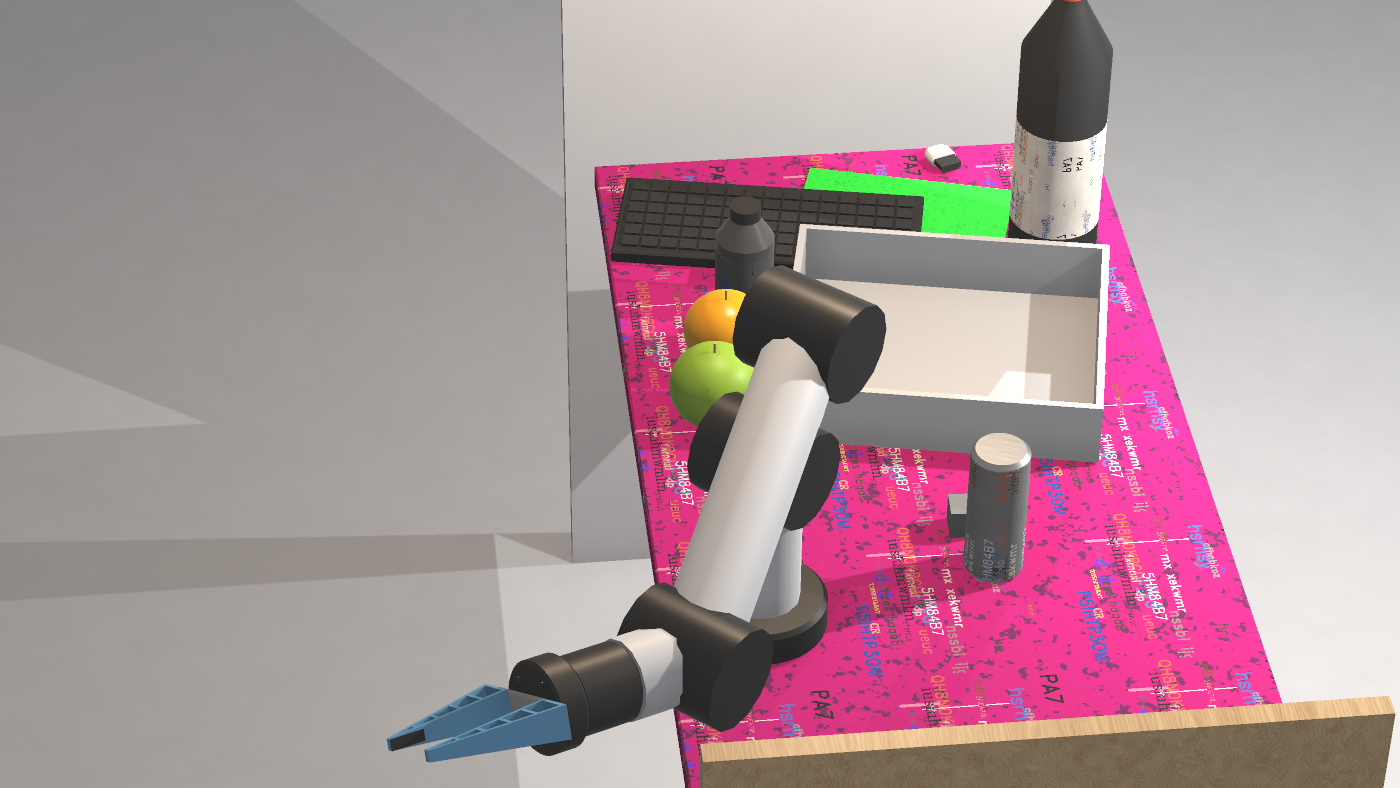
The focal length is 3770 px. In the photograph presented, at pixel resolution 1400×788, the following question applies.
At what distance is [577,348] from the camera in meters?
4.350

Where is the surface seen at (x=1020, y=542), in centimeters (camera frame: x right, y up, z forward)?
(28.2, -13.1, 331.9)

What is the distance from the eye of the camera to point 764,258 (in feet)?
11.794

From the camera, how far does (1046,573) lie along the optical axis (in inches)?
131.88

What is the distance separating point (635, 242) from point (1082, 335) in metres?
0.450

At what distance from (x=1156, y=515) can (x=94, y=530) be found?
5.412 ft

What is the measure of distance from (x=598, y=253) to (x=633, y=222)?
53.6 cm

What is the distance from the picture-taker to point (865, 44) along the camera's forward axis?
4.135 m

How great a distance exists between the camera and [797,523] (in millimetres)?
3168

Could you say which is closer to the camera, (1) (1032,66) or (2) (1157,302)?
(1) (1032,66)

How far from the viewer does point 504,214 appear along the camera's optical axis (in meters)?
5.122

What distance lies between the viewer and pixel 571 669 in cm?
291.1

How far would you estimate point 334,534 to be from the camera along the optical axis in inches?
180.70

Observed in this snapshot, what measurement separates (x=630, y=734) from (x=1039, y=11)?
3.101 feet

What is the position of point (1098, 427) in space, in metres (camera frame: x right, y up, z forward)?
(0.364, -0.031, 3.444)

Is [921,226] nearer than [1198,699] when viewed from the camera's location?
No

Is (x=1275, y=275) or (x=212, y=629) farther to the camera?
(x=1275, y=275)
